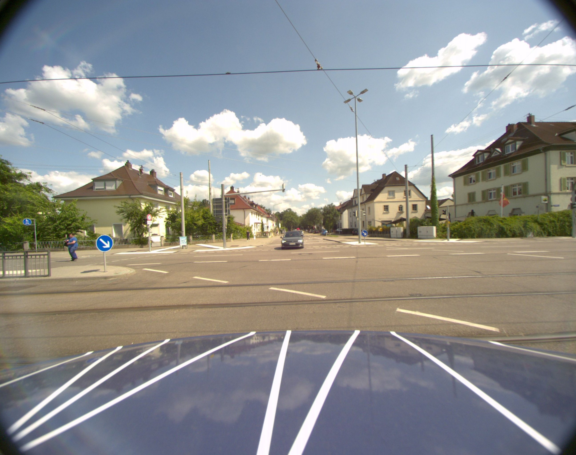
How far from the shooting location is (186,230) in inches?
1001

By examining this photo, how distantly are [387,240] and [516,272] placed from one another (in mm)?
16954

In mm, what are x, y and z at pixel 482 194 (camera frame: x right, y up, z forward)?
(29963, 5532, 31313)

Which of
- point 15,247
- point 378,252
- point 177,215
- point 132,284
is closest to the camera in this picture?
point 132,284

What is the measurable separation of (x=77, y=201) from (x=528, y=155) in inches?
2113

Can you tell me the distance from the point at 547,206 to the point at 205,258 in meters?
37.6

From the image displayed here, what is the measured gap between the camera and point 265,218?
2549 inches

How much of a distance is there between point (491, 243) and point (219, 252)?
21366mm

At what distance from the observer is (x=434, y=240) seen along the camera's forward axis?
20.4m

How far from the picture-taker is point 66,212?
20.6 meters

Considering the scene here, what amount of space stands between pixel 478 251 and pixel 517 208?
88.2ft

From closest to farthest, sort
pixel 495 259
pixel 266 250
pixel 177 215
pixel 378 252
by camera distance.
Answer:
1. pixel 495 259
2. pixel 378 252
3. pixel 266 250
4. pixel 177 215

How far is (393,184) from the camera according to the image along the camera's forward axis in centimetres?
4157

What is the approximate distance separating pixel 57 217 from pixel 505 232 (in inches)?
1723

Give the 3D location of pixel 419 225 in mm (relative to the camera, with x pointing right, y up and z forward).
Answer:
(16235, 584, 25160)

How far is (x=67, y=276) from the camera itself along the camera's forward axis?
286 inches

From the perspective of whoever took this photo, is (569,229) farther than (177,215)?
No

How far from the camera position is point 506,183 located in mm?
28092

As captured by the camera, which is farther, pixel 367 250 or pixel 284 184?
pixel 284 184

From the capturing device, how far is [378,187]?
46.4 metres

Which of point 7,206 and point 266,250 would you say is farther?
point 7,206

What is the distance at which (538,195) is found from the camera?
24597 millimetres

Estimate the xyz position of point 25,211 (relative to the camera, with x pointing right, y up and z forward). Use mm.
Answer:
(-27246, 1840, 20871)
